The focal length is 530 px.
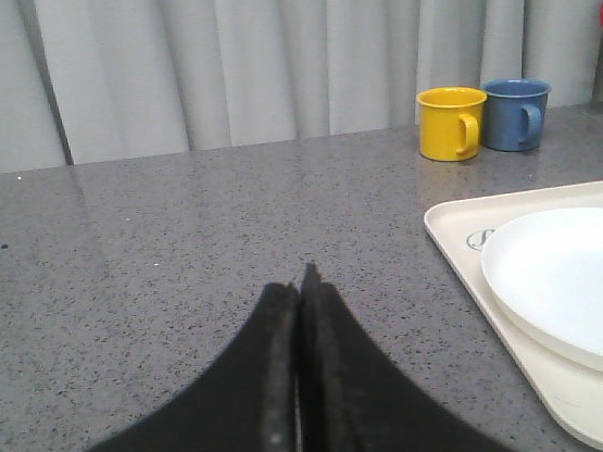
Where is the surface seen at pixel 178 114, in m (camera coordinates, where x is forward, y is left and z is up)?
(0.693, 0.161, 0.146)

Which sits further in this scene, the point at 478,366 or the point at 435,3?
the point at 435,3

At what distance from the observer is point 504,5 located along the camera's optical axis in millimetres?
679

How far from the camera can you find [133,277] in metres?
0.45

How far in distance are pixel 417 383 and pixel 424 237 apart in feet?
0.58

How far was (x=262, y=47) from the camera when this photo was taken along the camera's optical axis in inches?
26.06

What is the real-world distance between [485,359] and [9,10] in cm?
62.5

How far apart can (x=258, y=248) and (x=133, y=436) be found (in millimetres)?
415

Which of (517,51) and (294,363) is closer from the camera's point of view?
(294,363)

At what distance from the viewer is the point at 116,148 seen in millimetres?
699

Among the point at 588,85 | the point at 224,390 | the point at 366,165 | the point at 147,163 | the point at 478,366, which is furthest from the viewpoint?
the point at 588,85

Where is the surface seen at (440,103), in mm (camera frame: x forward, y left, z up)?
(638, -168, 148)

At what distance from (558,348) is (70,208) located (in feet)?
1.62

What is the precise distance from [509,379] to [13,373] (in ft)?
1.04

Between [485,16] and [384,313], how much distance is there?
1.631 ft

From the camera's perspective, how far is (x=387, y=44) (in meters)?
0.69

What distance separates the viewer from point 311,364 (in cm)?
9.5

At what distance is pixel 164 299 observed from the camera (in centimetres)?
42.2

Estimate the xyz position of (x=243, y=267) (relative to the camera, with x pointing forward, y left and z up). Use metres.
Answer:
(0.452, 0.049, -0.035)

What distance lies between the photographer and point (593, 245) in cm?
42.8

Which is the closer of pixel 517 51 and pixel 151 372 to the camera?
pixel 151 372

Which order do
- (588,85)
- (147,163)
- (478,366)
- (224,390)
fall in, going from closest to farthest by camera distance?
(224,390)
(478,366)
(147,163)
(588,85)

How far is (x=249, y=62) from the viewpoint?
0.67 meters
